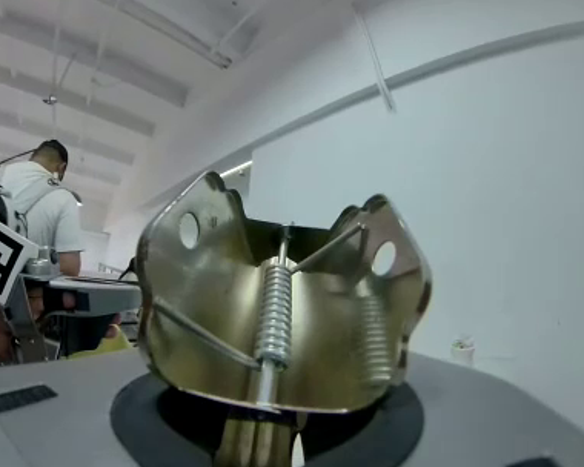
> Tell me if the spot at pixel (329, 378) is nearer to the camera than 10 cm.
yes
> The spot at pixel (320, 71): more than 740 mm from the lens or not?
yes
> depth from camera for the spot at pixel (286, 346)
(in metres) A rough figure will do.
I'd say 0.09 m.
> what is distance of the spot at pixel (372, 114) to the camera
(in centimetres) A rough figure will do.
I'd say 107 cm.
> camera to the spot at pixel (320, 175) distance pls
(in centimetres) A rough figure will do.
Somewhere near 123 cm.
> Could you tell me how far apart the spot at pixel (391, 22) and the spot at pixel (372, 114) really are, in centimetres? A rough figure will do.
Around 61 cm.
